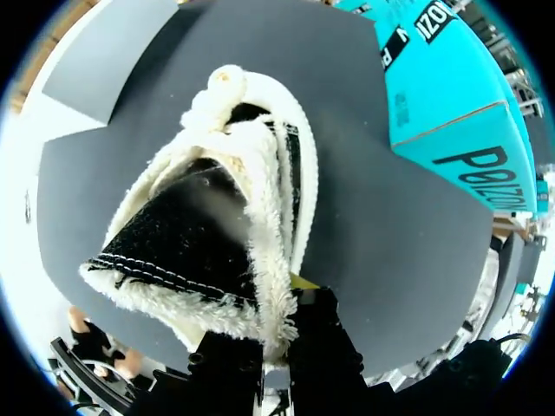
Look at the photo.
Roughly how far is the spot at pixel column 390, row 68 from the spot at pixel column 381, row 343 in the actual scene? 15.4 inches.
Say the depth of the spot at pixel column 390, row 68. 6.2 inches.
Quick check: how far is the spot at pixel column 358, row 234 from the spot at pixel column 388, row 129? 5.2 inches.
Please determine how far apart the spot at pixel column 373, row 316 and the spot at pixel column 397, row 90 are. 11.1 inches.
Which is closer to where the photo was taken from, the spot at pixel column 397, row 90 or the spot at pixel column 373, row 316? The spot at pixel column 397, row 90.
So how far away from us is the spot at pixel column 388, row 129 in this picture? 7.0 inches.
